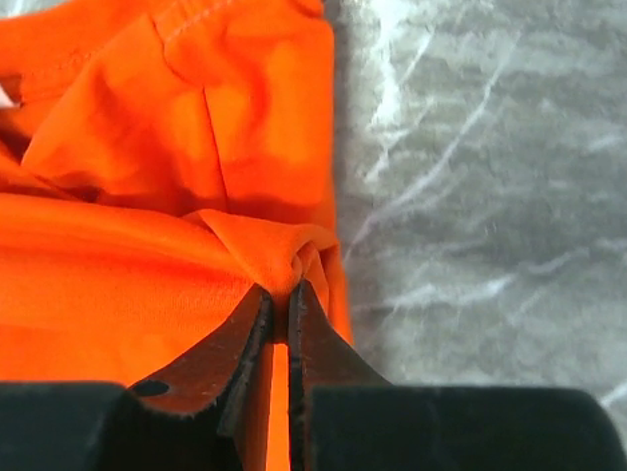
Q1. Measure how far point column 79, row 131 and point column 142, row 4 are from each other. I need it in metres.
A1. A string stretched from point column 79, row 131 to point column 142, row 4 would measure 0.045 metres.

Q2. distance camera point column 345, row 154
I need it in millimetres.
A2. Point column 345, row 154 is at a depth of 177 millimetres.

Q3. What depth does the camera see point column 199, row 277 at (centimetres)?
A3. Point column 199, row 277 lies at roughly 16.1 centimetres from the camera.

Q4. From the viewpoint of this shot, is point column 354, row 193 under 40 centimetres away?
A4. yep

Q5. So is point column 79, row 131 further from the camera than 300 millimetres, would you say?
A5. nope

